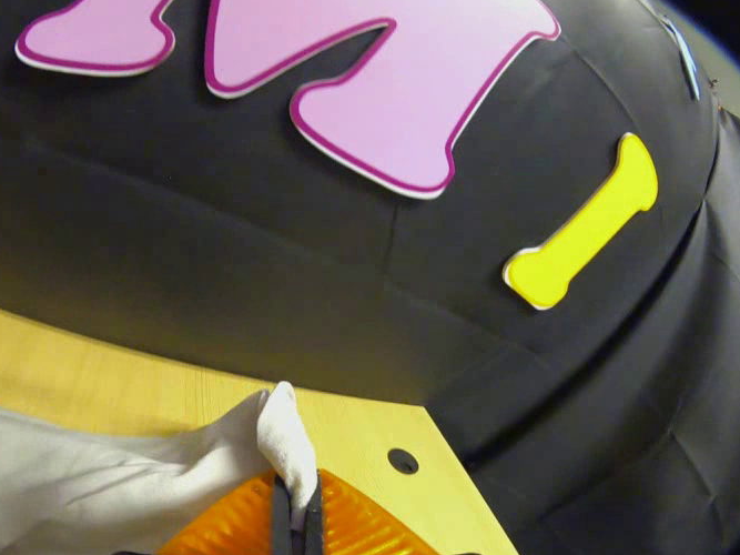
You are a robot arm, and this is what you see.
<question>3 inches: is pixel (74, 90) farther than that from the camera?</question>
<answer>Yes</answer>
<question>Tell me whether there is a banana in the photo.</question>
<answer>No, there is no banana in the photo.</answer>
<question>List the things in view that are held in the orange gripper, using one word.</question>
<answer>Cloth</answer>
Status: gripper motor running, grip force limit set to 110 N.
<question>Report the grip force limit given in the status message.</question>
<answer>The grip force limit is 110 N.</answer>
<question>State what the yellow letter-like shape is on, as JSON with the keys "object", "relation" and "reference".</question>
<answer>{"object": "yellow letter-like shape", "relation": "on", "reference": "black backdrop"}</answer>
